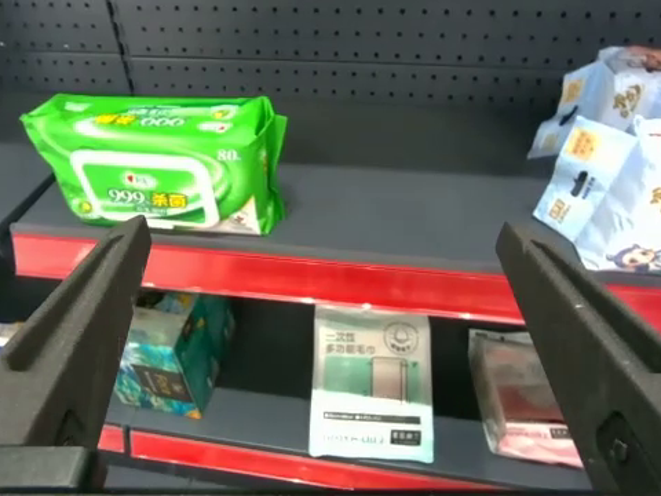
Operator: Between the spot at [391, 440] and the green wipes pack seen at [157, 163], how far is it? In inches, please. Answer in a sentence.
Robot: Measured point to point, the green wipes pack seen at [157, 163] and the spot at [391, 440] are 19.6 inches apart.
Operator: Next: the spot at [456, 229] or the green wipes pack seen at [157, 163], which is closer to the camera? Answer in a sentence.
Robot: Depth-wise, of the spot at [456, 229] and the green wipes pack seen at [157, 163], the nearer is the green wipes pack seen at [157, 163].
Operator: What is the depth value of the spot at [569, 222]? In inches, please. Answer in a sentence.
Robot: Looking through the camera, the spot at [569, 222] is about 15.7 inches away.
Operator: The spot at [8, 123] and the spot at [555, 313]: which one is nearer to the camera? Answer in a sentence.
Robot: Between the spot at [8, 123] and the spot at [555, 313], the lens is nearest to the spot at [555, 313].
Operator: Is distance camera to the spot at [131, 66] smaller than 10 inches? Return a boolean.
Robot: false
